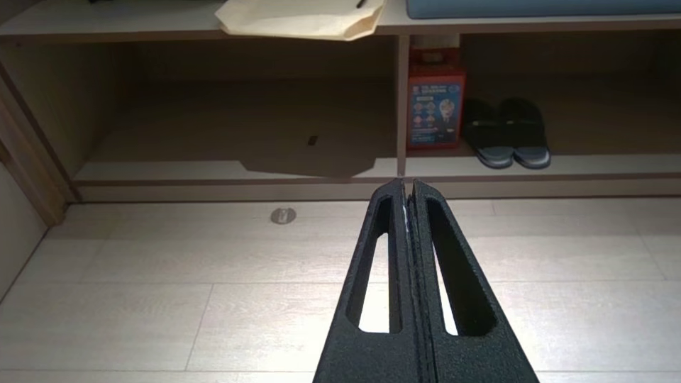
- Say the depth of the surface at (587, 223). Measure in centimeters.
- 101.2 cm.
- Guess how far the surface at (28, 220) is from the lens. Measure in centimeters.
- 103.9 cm.
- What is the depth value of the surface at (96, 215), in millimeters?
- 1135 mm.
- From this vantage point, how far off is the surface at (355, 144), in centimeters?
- 117.3 cm.
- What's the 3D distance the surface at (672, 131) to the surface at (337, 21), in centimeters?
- 91.5 cm.
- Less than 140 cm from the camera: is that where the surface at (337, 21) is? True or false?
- True.
